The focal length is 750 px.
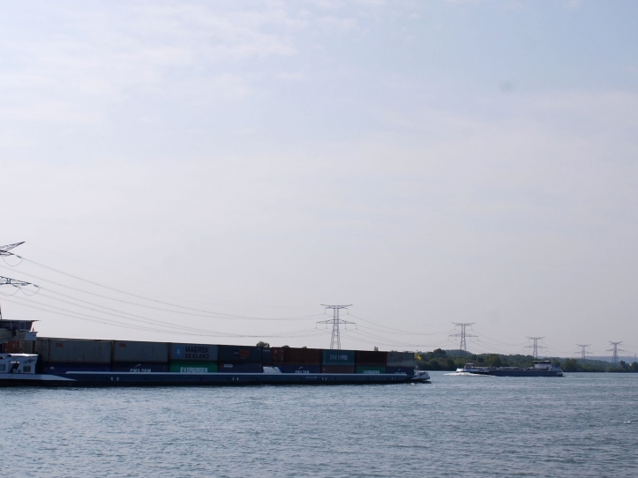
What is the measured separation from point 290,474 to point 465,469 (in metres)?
9.11

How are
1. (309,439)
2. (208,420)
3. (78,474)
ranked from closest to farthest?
(78,474), (309,439), (208,420)

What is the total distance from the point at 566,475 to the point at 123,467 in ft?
72.0

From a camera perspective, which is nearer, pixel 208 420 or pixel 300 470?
pixel 300 470

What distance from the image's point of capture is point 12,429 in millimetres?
49799

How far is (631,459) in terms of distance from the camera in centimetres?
4336

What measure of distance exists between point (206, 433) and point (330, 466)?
14.7m

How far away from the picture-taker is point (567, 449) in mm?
47254

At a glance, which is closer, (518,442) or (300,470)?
(300,470)

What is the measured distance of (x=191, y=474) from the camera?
117ft

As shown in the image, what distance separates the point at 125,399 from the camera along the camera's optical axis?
3049 inches

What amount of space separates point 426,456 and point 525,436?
13.8 m

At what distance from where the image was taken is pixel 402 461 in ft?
133

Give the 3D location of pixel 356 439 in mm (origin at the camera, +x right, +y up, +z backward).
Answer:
(2489, -13251, -49508)

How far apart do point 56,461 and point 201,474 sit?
807 cm

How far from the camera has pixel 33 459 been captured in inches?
1514

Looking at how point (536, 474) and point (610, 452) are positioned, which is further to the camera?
point (610, 452)

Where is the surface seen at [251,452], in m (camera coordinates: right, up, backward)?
(-3.84, -12.26, -42.71)

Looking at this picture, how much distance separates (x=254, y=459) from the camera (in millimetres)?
40540

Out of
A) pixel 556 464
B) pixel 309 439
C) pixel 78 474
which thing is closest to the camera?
pixel 78 474

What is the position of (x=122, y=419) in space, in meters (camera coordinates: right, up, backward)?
(-15.29, -14.05, -57.71)

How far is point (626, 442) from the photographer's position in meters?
51.5

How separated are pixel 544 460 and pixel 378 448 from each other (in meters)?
9.55
